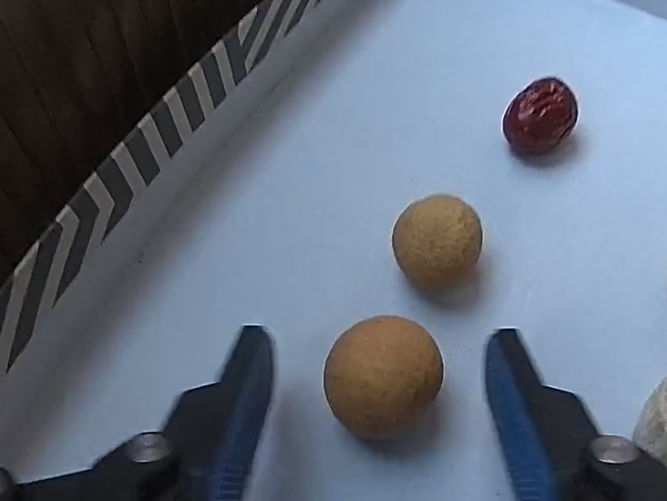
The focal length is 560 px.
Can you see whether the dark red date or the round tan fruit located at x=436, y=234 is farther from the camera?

The dark red date

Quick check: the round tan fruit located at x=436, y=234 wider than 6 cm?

No

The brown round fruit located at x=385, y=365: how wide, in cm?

2.6 cm

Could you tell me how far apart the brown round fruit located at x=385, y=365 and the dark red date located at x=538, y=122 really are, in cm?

9.1 cm

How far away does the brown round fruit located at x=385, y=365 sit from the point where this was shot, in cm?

11.3 cm

